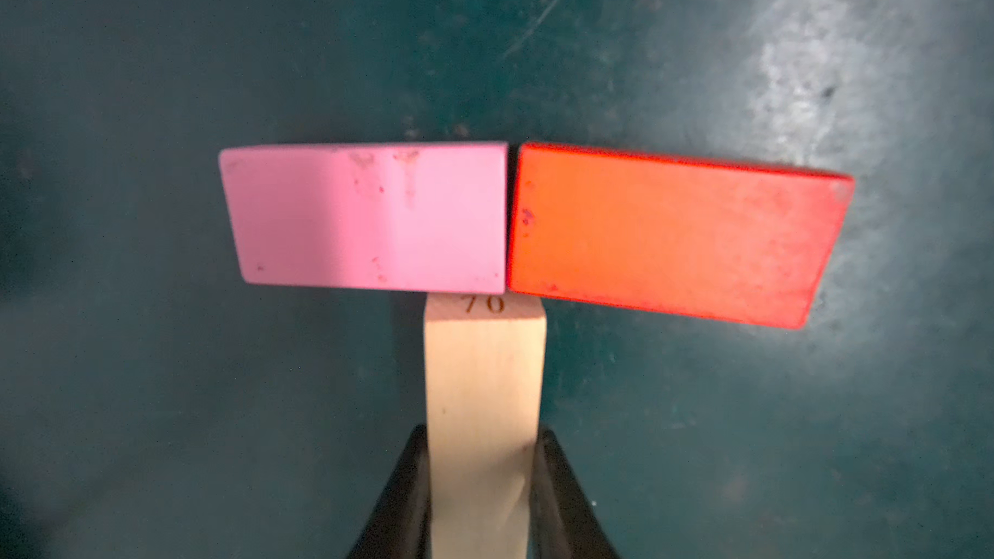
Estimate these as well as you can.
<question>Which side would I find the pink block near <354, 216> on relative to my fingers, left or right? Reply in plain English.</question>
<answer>Left, judging by the image.</answer>
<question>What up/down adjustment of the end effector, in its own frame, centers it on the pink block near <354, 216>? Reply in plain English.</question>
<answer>Roughly 2.3 inches up.</answer>
